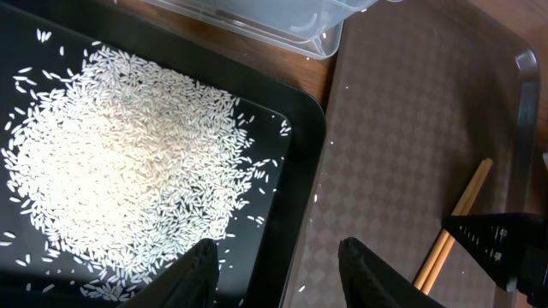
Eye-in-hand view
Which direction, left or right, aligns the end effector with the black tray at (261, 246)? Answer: left
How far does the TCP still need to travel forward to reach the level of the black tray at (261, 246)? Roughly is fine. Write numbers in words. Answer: ten centimetres
